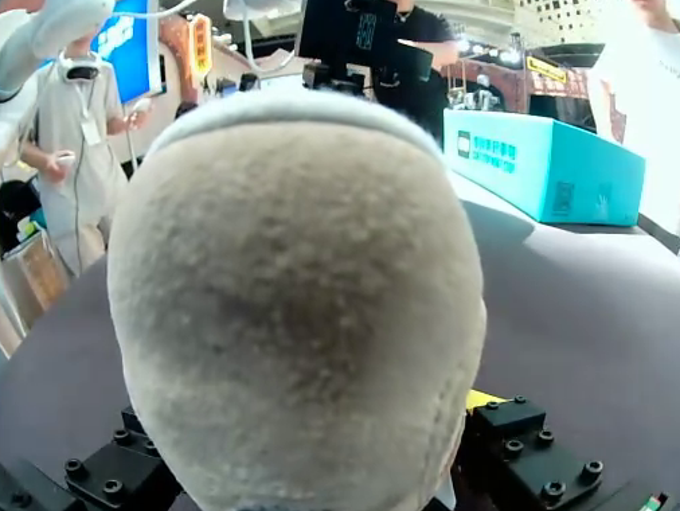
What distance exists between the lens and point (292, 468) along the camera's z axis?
0.040 metres

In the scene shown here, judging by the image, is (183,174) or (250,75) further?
(250,75)

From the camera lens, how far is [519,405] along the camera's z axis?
66mm

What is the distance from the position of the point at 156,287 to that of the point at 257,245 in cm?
2.0

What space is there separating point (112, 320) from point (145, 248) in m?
0.228

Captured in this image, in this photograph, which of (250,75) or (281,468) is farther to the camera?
(250,75)

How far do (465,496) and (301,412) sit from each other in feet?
0.304

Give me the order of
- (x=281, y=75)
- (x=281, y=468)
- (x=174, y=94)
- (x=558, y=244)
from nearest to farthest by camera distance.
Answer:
(x=281, y=468)
(x=558, y=244)
(x=174, y=94)
(x=281, y=75)

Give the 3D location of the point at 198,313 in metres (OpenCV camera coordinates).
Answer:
(-0.023, 0.009, 0.041)

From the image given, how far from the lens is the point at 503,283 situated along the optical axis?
20.0 centimetres

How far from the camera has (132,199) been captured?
4.3 centimetres

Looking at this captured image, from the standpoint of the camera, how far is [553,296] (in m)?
0.178

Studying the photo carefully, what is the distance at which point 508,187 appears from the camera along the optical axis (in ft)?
1.230

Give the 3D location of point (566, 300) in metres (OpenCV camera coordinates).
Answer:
(0.181, 0.030, 0.171)

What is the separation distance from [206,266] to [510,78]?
21.796 feet

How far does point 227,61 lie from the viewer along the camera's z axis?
4.756 meters

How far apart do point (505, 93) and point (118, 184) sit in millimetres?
6374

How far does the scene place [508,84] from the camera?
169.27 inches

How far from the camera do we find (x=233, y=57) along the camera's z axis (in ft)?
16.305

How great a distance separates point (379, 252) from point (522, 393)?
0.132 meters

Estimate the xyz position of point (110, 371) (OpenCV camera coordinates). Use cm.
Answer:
(-15.9, 7.5, 13.5)

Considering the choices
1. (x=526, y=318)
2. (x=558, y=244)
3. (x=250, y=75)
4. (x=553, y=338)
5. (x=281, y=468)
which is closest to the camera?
(x=281, y=468)

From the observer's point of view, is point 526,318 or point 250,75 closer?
point 526,318
